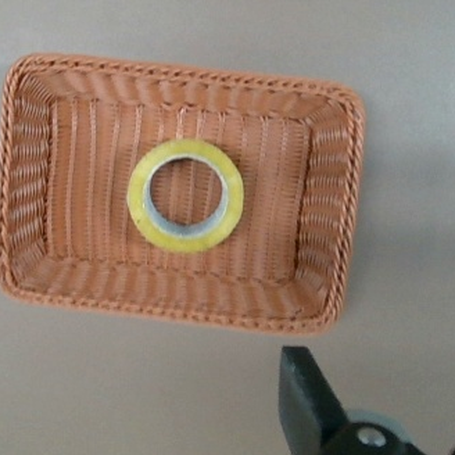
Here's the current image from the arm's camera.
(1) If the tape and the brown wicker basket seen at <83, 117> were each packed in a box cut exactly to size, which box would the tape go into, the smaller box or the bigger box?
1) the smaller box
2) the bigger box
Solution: 1)
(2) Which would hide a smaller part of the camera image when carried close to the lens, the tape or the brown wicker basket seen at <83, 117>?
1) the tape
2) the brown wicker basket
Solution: 1)
